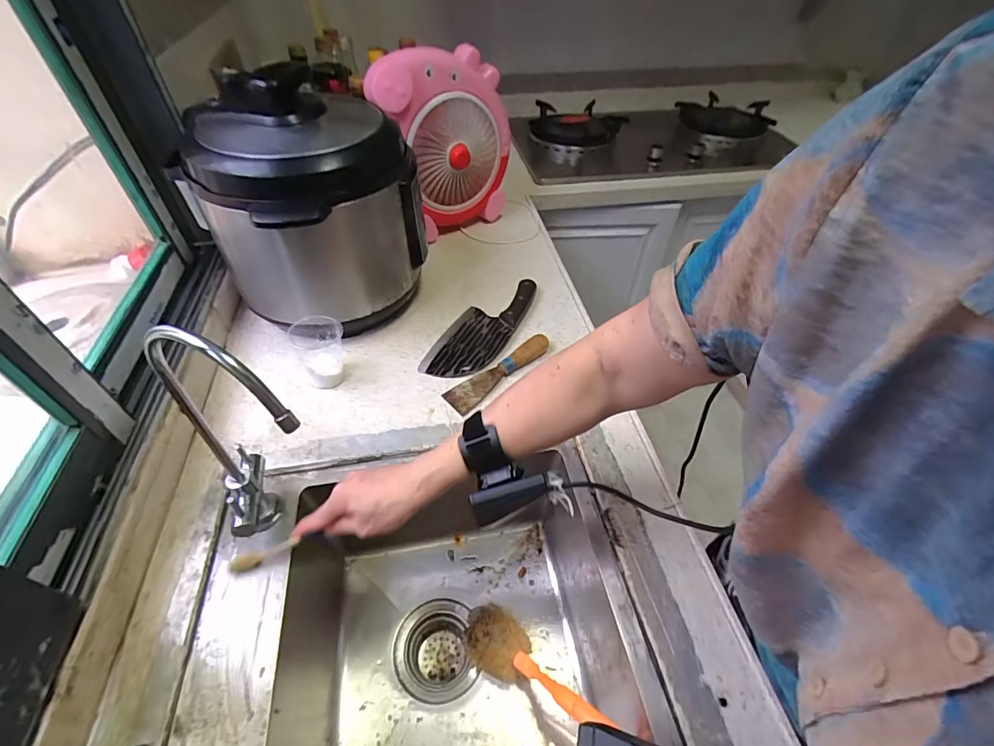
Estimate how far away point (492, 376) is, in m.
0.601
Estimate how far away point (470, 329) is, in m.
0.677
